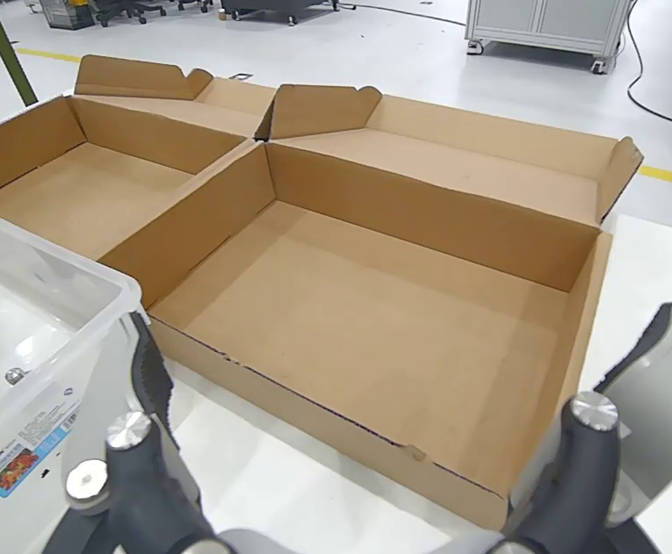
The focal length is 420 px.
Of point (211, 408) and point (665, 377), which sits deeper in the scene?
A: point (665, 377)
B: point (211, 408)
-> B
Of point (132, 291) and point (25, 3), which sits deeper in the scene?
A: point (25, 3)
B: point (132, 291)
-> A
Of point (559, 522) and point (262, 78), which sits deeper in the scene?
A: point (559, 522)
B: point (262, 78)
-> B
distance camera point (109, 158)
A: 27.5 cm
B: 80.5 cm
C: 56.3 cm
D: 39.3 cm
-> C
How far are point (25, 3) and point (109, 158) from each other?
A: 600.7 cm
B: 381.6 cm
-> A
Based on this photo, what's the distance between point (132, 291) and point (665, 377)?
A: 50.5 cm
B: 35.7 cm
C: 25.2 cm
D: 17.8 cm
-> C
